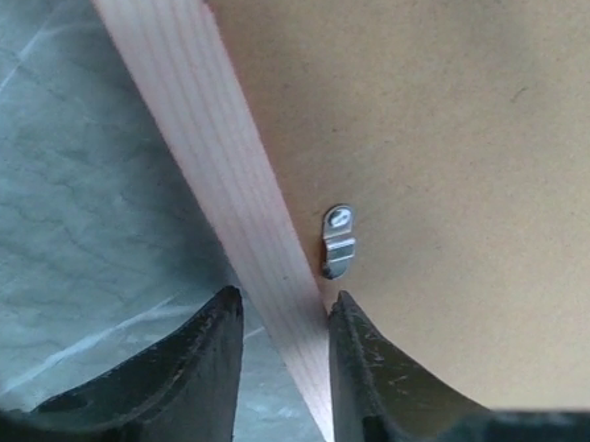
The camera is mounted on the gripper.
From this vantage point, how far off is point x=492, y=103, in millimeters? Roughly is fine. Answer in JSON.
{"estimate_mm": 136}
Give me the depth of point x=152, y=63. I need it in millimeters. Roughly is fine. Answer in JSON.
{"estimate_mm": 90}
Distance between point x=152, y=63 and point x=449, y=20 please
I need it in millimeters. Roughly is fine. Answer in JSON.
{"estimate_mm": 62}
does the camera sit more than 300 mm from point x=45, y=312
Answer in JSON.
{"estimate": false}
